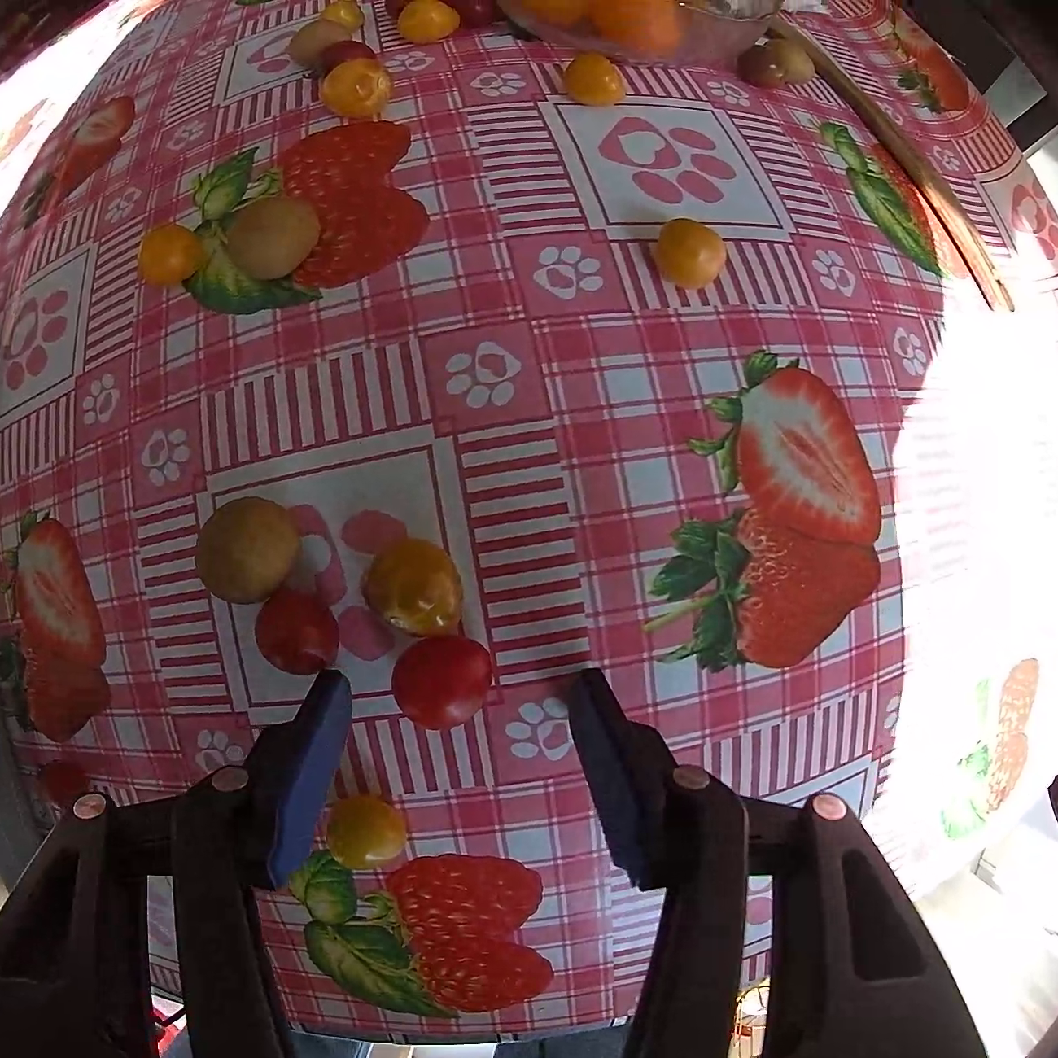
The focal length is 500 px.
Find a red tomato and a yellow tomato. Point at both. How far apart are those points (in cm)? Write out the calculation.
Red tomato: at (440, 677), depth ≈ 11.0 cm
Yellow tomato: at (413, 582), depth ≈ 10.8 cm
Gap in the image plane ≈ 2.2 cm
Depth gap = 11.0 - 10.8 = 0.2 cm
Total distance = sqrt(gap in the image plane^2 + depth gap^2) = sqrt(2.2^2 + 0.2^2) = 2.2 cm
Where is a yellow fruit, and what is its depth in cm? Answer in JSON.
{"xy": [247, 548], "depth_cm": 10.8}
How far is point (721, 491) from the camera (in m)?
0.12
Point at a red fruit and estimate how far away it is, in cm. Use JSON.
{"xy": [52, 589], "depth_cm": 13.7}
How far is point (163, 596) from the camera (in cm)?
13.3
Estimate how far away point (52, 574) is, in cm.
13.7
